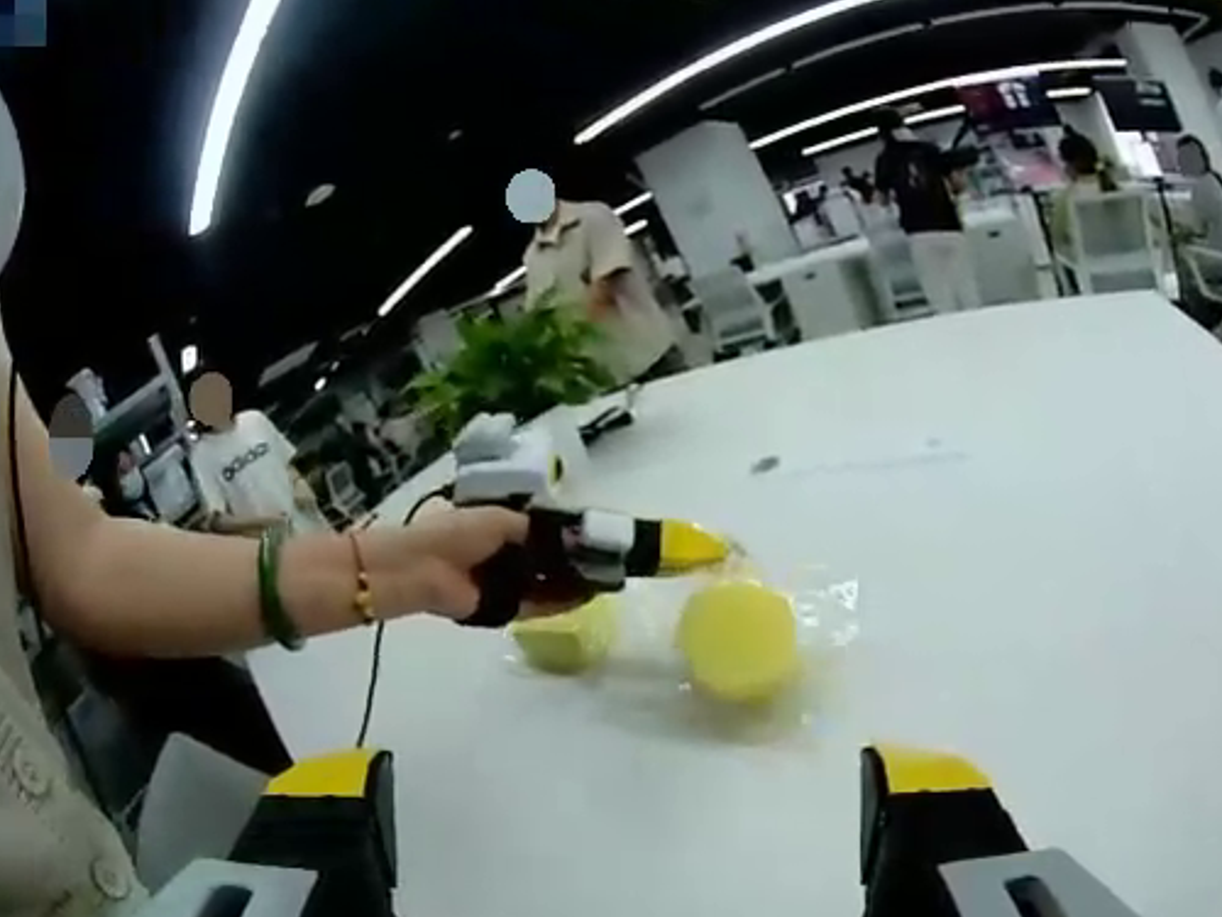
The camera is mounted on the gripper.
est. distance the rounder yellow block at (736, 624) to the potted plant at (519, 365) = 66.0 cm
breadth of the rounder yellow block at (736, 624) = 7.5 cm
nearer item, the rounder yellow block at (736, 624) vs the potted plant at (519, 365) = the rounder yellow block
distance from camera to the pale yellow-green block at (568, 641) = 42.8 cm
